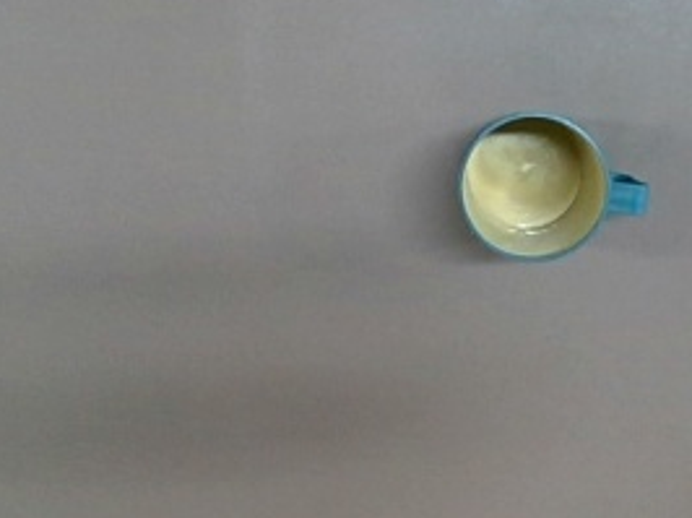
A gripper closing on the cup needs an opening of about 8.9 centimeters.
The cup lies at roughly 63.7 centimeters from the camera.
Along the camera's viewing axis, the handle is 62.2 centimeters out.
